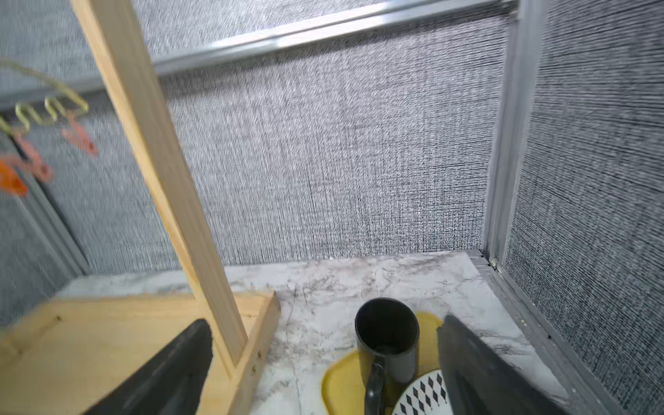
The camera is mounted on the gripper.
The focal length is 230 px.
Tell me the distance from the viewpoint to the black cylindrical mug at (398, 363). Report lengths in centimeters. 26.5 cm
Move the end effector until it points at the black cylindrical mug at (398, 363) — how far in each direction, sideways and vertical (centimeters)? 8.4 cm right and 18.4 cm down
